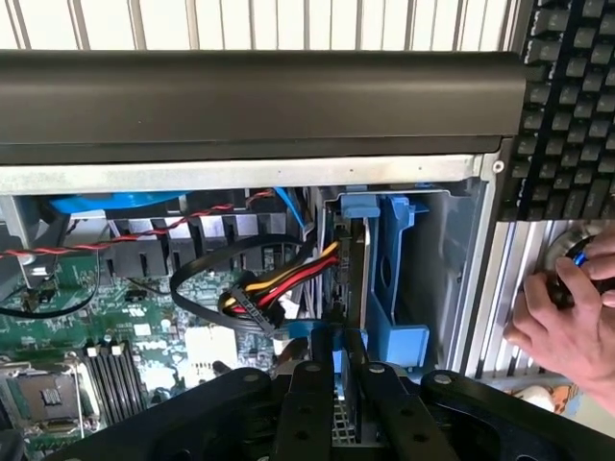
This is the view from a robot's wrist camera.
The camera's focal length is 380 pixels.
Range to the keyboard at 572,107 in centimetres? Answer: 28.7
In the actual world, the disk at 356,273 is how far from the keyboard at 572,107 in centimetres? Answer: 23.6
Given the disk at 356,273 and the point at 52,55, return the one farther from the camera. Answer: disk at 356,273
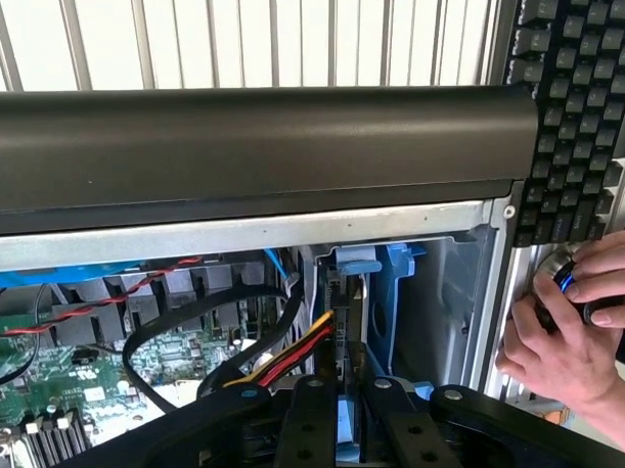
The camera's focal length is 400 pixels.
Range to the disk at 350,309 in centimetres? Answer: 17.0
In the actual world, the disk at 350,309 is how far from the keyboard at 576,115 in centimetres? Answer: 25.0
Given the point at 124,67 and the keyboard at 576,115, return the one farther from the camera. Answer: keyboard at 576,115
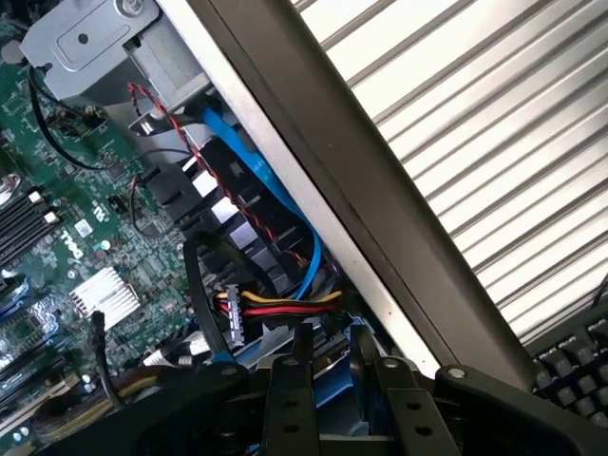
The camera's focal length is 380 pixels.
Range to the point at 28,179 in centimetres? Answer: 32.0
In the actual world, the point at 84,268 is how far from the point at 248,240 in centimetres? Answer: 18.3
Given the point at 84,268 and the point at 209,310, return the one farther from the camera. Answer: point at 84,268
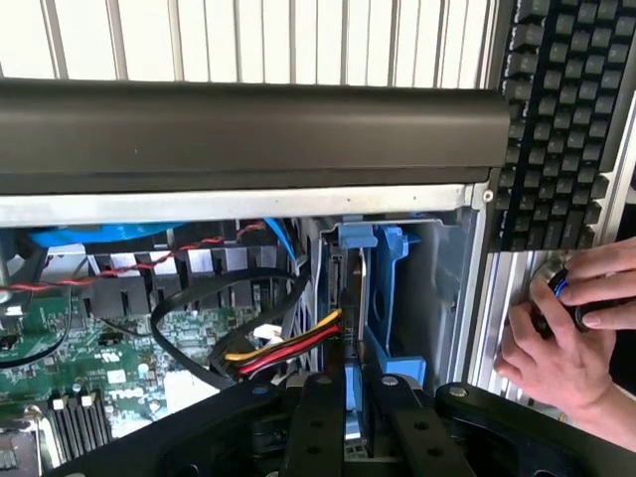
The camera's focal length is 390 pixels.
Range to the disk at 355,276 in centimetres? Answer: 18.8
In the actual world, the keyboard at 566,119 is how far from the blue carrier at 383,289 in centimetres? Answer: 22.0
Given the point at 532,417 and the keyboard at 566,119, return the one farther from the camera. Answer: keyboard at 566,119
